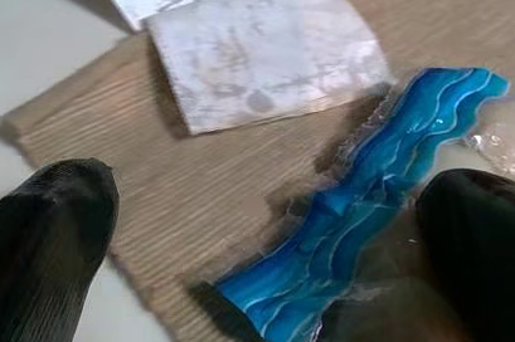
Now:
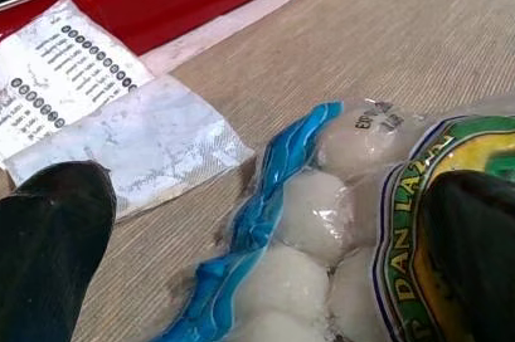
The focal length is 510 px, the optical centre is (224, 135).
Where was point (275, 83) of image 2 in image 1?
[424, 13]
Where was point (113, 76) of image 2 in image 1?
out of view
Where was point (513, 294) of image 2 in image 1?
on the gripper
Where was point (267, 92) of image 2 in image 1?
[415, 21]
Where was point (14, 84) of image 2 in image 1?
out of view
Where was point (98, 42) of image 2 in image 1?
out of view
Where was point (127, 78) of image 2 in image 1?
out of view
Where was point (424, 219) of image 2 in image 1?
on the gripper
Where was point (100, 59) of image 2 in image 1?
out of view
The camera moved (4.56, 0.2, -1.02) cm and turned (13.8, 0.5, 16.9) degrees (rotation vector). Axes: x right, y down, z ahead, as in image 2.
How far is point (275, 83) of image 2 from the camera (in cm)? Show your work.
Same point in image 1: (424, 13)
Lens distortion: small
Without the rotation = (424, 13) rotated by (-13.8, -0.5, -16.9) degrees = (386, 87)
Disparity in x = 386 - 275 = 111 px
Pixels from centre = 386 - 224 = 162 px
Depth = (focal length * move right - pixels from centre * move ahead) / disparity = (510 * 4.56 - 162 * (-1.02)) / 111 = (2325.6 - (-165.24)) / 111 = 2490.84 / 111 = 22.4 cm
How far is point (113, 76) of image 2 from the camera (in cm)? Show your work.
Same point in image 1: out of view, so can't triangulate
Depth by eye ~ 22.1 cm
